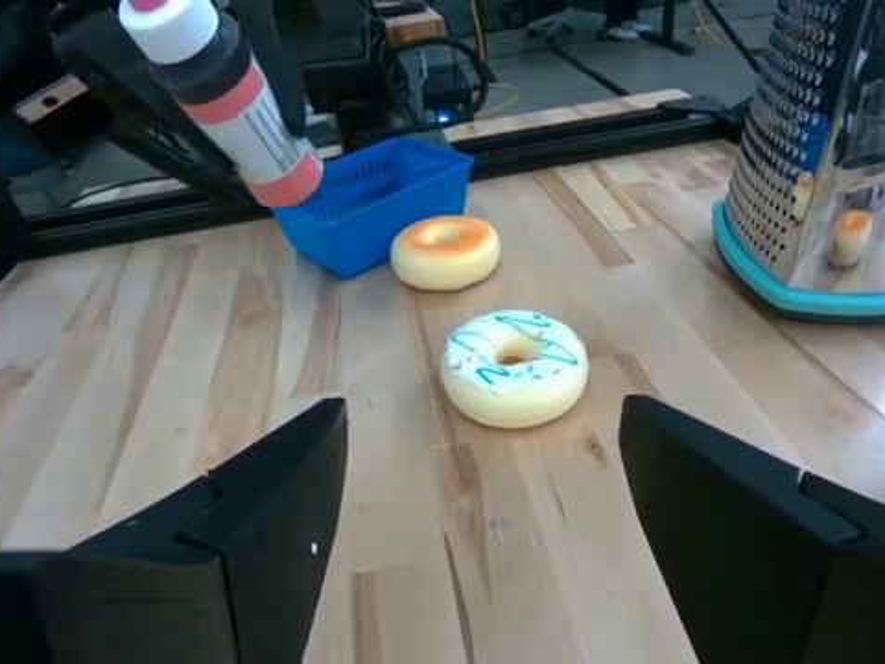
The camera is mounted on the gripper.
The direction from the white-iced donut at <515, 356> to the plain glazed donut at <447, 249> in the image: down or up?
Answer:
Up
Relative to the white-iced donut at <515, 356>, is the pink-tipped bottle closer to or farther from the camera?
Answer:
Closer
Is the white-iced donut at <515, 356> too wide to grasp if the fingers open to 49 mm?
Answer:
Yes
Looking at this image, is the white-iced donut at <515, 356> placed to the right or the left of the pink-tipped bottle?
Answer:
Right
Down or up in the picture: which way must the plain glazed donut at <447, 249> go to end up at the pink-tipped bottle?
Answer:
Up
